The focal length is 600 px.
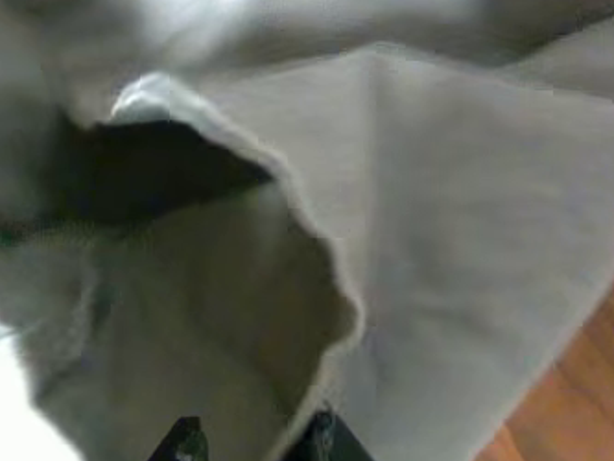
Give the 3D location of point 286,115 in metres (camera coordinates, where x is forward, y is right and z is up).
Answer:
(0.171, -0.006, 0.033)

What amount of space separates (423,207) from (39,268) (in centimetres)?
11.5

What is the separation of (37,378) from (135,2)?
116 mm

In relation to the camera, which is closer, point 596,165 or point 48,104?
point 48,104

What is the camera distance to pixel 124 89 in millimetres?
165

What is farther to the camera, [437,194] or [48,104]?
[437,194]

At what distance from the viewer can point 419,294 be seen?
0.183 m

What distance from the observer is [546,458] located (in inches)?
10.59

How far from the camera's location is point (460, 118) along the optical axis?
0.599 feet

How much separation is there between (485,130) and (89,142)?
0.116 meters

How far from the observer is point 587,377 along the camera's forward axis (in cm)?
25.6

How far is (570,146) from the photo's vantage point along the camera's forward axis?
18.5 cm

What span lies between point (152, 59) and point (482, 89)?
3.80 inches

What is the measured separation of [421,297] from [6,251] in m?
0.122

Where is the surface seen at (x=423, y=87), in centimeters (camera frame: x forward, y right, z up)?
(18.2, 3.4, 4.2)

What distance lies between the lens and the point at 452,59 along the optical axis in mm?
190

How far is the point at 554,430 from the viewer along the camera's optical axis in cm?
26.3

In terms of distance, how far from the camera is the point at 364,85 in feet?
0.587

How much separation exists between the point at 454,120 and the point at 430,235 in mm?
35

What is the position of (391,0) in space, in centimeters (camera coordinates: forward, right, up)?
(17.8, 2.4, 6.7)
